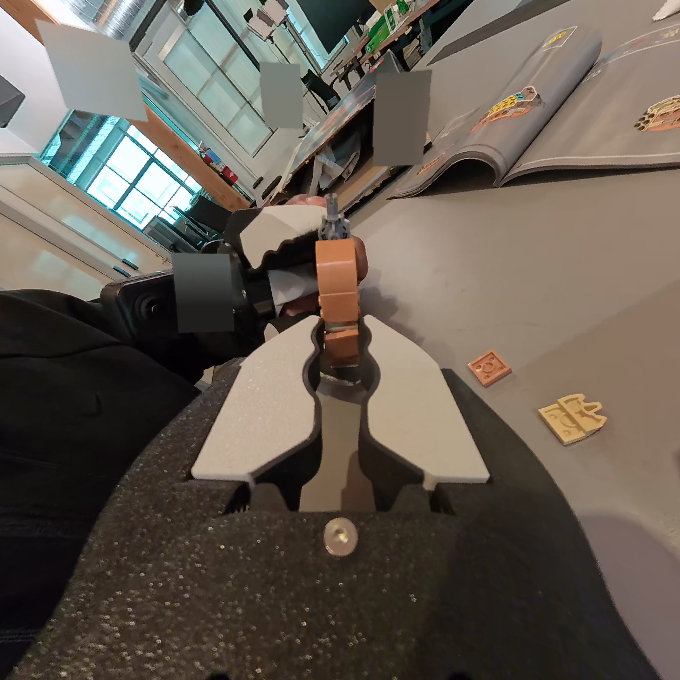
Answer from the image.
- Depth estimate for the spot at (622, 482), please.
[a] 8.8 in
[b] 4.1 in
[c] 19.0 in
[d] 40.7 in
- [b] 4.1 in
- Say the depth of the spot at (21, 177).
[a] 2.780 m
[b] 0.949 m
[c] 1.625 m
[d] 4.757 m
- [a] 2.780 m
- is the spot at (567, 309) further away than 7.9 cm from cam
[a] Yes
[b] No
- [a] Yes
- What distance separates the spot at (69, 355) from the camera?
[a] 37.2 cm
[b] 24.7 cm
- [b] 24.7 cm
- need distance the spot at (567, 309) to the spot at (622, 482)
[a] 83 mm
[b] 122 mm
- [a] 83 mm
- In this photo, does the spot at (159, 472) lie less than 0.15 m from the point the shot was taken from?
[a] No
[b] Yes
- [b] Yes
